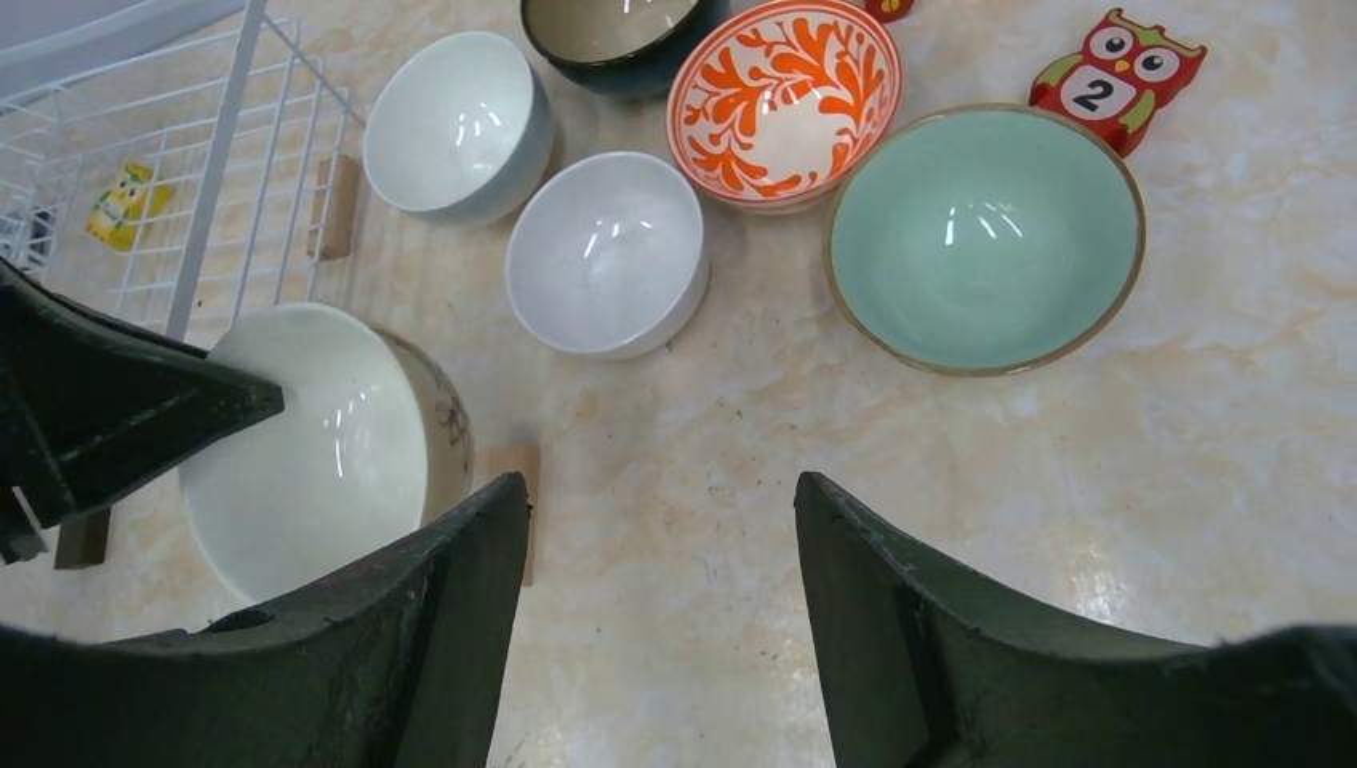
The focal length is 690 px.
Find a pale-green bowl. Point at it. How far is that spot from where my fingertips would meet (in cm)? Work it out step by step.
Where the fingertips would meet: pixel (660, 484), depth ~ 14.9 cm
Pale-green bowl: pixel (986, 232), depth ~ 31.5 cm
Forward = object depth - fingertip depth = 31.5 - 14.9 = 16.6 cm
Right of the fingertips ~ 14.4 cm
Down from the fingertips ~ -9.2 cm
Total distance = sqrt(forward**2 + right**2 + down**2) = sqrt(16.6**2 + 14.4**2 + (-9.2)**2) = 23.8 cm
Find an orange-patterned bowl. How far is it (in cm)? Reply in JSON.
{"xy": [784, 96], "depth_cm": 37.3}
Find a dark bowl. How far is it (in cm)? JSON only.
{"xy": [596, 36], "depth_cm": 41.8}
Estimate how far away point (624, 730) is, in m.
0.336
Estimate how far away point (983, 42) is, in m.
0.365
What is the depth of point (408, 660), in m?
0.080
